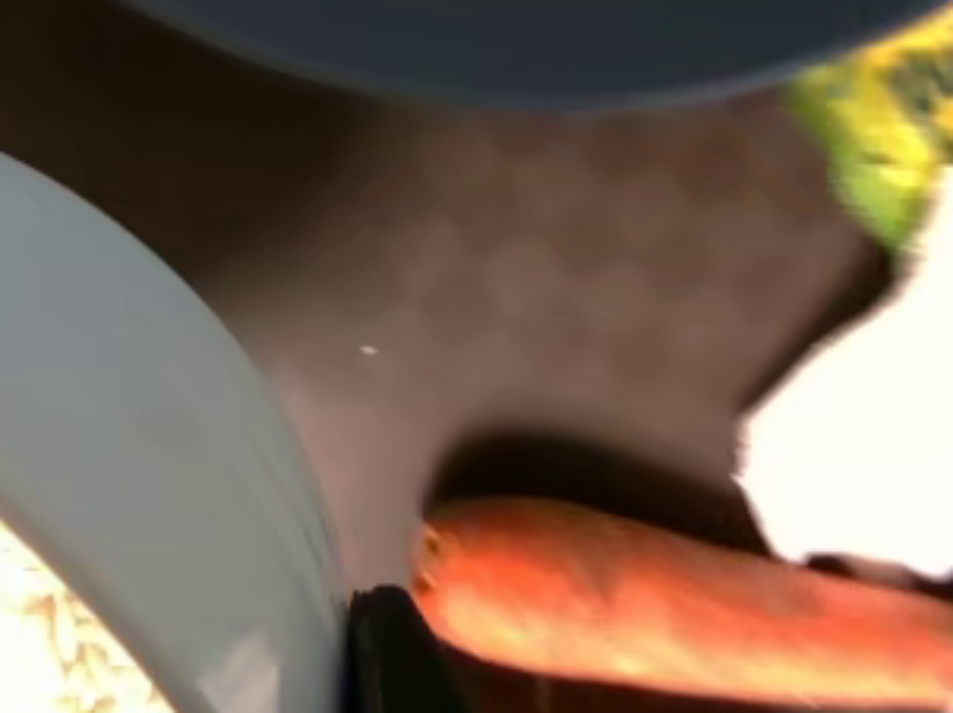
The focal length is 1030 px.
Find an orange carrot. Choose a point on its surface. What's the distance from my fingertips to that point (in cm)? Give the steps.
Where the fingertips would meet: at (319, 639), depth: about 9.5 cm
Orange carrot: at (563, 591), depth: about 17.0 cm
Forward = object depth - fingertip depth = 17.0 - 9.5 = 7.5 cm
Right of the fingertips: about 4.0 cm
Down from the fingertips: about 1.9 cm
Distance = sqrt(forward^2 + right^2 + down^2) = sqrt(7.5^2 + 4.0^2 + 1.9^2) = 8.7 cm
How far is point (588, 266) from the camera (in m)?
0.183
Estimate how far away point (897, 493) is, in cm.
18.5
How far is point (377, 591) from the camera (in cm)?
9.1
